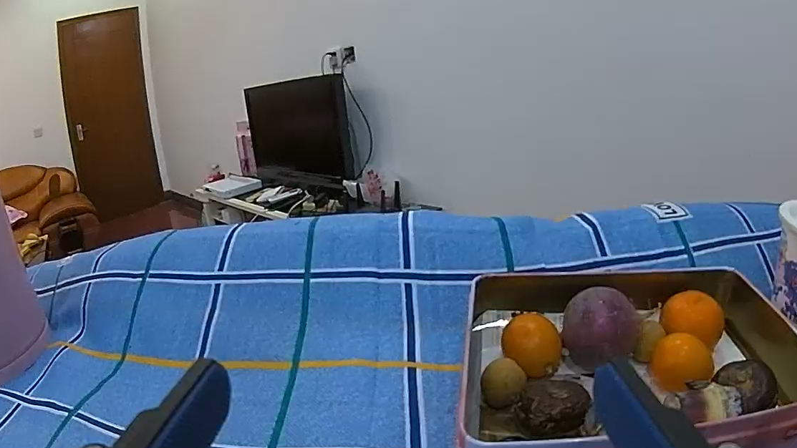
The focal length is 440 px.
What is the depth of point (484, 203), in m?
1.553
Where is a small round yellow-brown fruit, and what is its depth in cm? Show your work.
Position in the image: (503, 379)
Endpoints: (487, 404), (515, 361)
Apparent size = √((515 - 487)² + (404 - 361)²) = 51 px
True size ≈ 2.9 cm
Distance = focal length · true size / apparent size = 440 · 2.9 / 51 = 25.0 cm
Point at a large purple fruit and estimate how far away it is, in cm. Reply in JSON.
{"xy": [599, 321], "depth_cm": 23.4}
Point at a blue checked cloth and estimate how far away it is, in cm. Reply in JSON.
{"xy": [336, 321], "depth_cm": 31.9}
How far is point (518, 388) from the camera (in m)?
0.230
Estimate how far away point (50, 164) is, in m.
3.051
